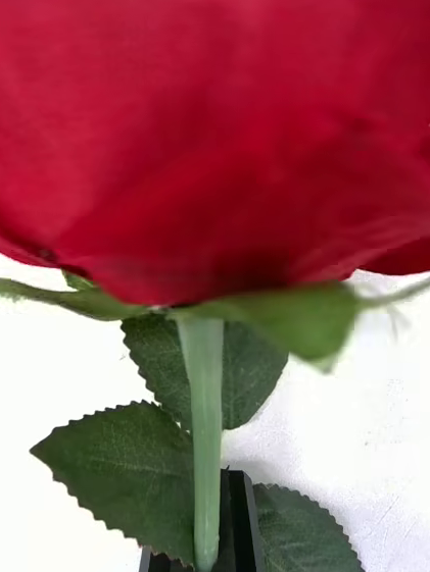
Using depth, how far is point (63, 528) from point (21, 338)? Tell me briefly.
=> approx 5.6 centimetres
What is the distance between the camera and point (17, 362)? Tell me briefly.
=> Depth: 10.5 centimetres.
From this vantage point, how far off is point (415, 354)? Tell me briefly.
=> Its depth is about 10.3 centimetres.
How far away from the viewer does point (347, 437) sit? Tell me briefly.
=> Roughly 10.7 centimetres.
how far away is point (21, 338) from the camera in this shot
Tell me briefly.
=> The camera is 10.3 centimetres from point (21, 338).
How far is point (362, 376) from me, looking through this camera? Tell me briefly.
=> Somewhere near 10.5 centimetres.
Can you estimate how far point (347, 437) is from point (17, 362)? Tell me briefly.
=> About 9.0 centimetres.
